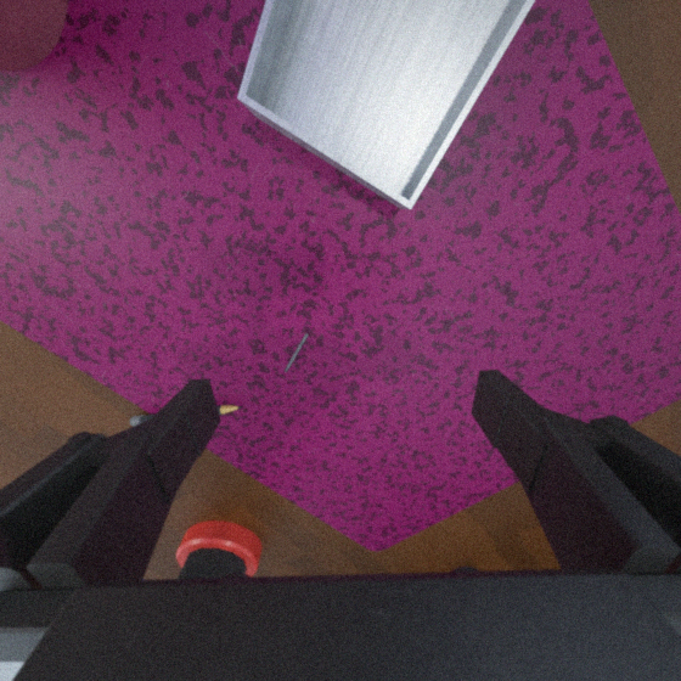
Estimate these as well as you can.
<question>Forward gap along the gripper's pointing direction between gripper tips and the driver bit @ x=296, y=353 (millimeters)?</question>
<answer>around 94 millimeters</answer>
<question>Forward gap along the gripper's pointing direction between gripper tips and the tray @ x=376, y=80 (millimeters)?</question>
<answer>around 90 millimeters</answer>
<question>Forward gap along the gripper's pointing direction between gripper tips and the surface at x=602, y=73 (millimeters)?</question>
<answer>around 90 millimeters</answer>
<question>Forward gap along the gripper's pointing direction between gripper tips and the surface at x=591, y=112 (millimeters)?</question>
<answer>around 90 millimeters</answer>
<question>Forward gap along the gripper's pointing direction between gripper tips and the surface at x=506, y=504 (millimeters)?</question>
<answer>around 97 millimeters</answer>
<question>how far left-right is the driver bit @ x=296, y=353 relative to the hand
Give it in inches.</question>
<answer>1.4 inches to the left</answer>
